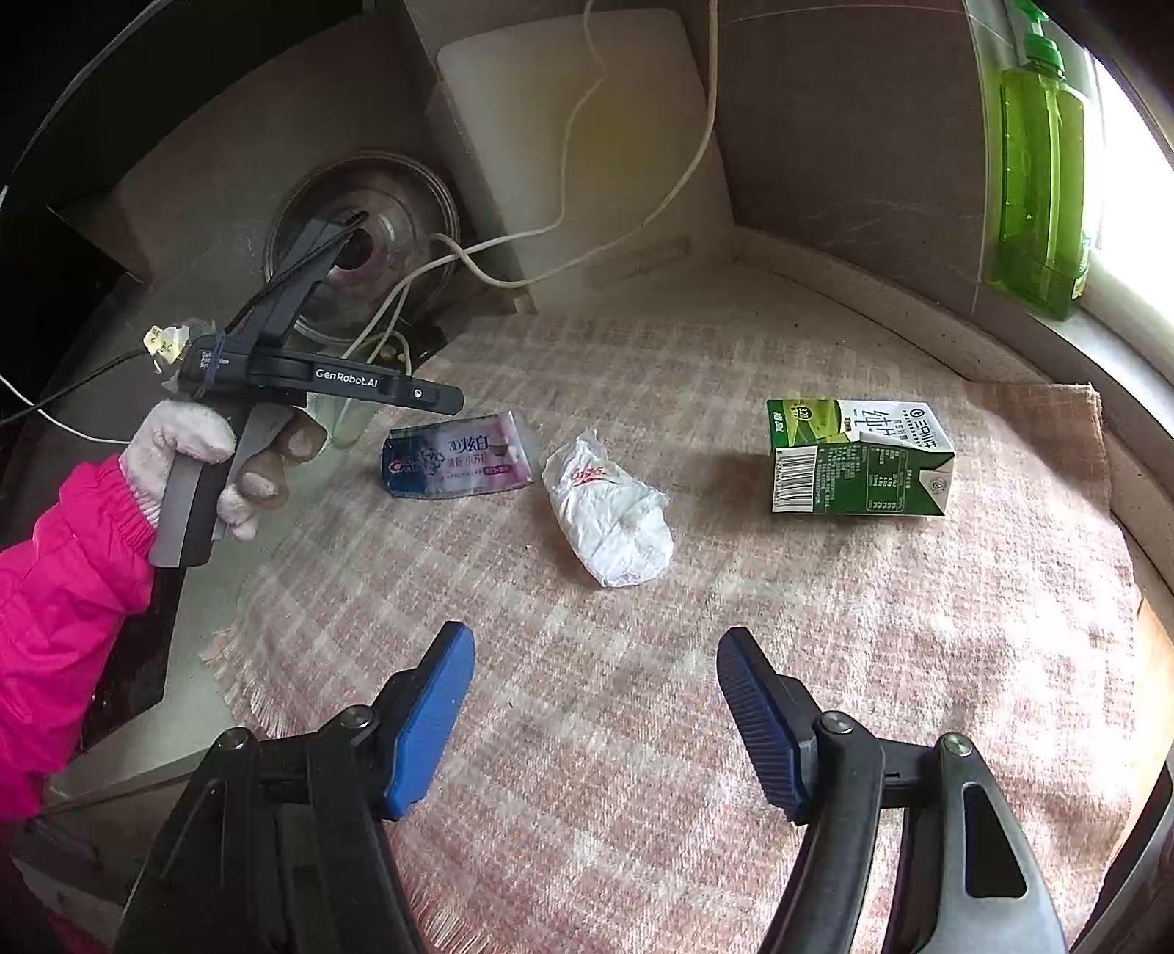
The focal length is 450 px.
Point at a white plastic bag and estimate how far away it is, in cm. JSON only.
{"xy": [609, 514], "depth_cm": 25.7}
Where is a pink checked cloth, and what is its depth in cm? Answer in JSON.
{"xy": [593, 809], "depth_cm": 16.3}
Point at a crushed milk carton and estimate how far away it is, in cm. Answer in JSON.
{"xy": [841, 455], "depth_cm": 20.8}
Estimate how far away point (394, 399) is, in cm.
22.2
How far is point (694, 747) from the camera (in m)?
0.171
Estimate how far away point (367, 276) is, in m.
0.512
